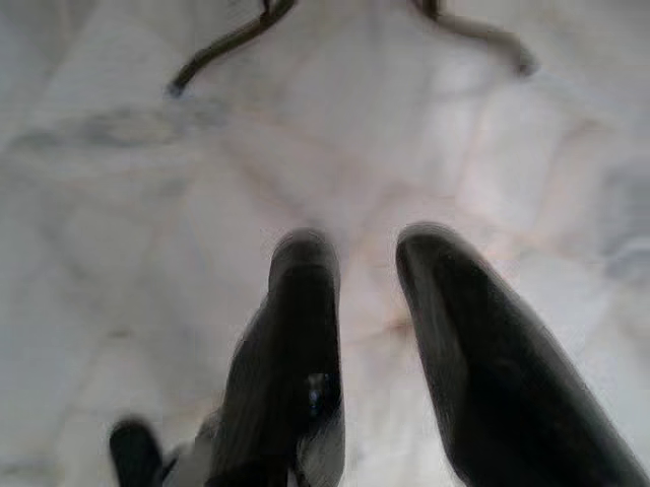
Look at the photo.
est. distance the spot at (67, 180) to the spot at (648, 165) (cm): 106.2
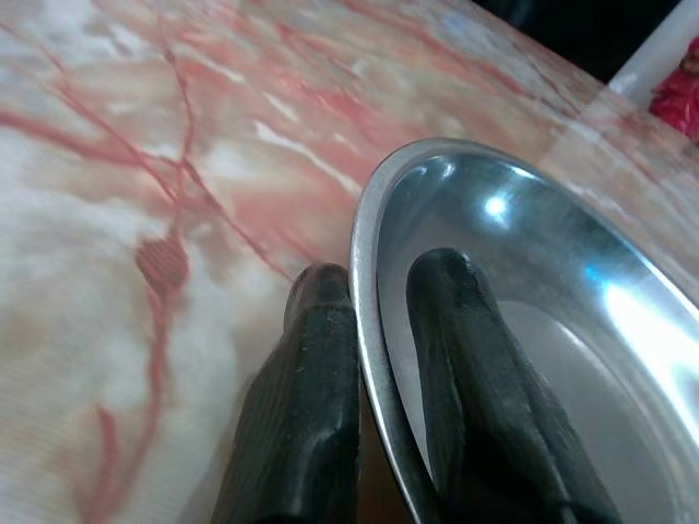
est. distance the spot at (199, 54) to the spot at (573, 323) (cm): 22.2
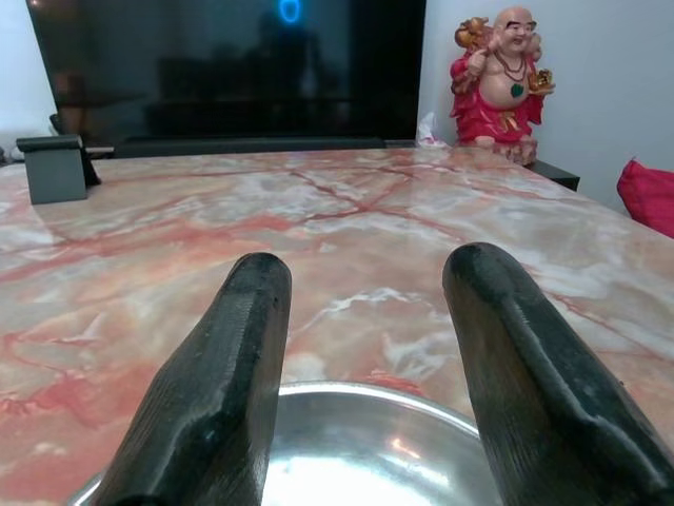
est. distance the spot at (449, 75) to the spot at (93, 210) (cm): 117.5
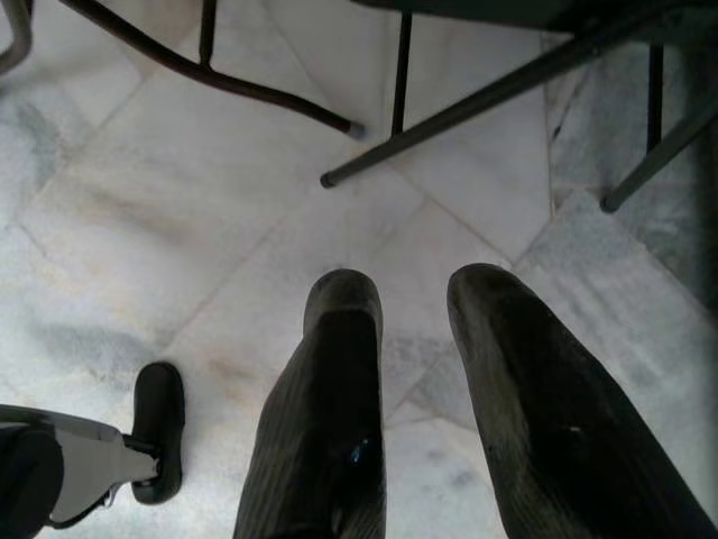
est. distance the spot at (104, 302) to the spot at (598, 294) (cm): 73.5
